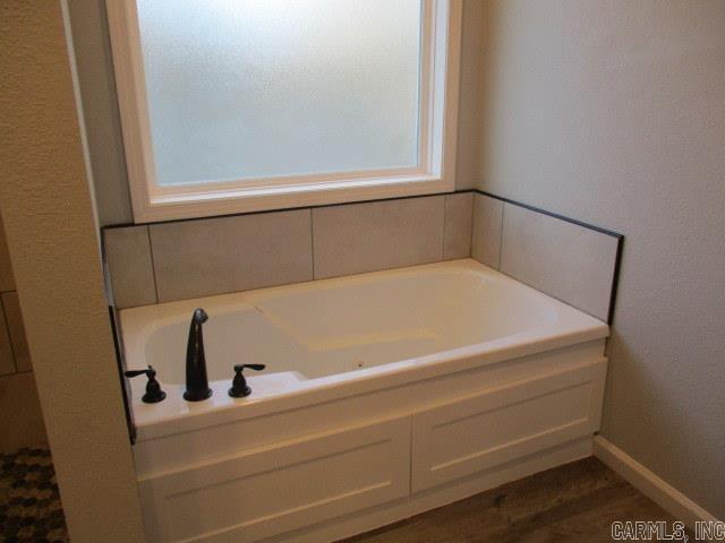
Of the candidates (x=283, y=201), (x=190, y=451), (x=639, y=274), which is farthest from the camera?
(x=283, y=201)

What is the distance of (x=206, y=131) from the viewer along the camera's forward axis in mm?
2273

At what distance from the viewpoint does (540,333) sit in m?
2.03

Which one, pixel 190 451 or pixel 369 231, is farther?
pixel 369 231

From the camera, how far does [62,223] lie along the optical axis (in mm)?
1157

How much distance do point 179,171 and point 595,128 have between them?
1.51 m

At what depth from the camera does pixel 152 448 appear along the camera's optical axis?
1.57 metres

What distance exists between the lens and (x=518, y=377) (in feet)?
6.59

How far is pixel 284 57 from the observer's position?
2307 millimetres

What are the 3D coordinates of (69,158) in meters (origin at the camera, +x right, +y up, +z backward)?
(-0.55, 0.21, -1.13)

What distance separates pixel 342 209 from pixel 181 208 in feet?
2.10

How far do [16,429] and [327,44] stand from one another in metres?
1.93

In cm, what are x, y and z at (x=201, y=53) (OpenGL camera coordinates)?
(-59, 80, -218)

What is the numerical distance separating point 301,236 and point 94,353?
125cm

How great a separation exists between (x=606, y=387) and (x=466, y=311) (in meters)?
0.68

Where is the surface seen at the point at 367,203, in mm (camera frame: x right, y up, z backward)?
(21, 288, -2514)

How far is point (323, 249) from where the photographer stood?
2.49 metres

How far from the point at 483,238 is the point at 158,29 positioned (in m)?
1.57

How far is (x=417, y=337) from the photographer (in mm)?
2664

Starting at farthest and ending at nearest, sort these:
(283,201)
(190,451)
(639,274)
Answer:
(283,201), (639,274), (190,451)

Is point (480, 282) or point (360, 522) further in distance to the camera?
point (480, 282)

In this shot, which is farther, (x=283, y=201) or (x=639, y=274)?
(x=283, y=201)

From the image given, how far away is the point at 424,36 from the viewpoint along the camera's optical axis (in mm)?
2525
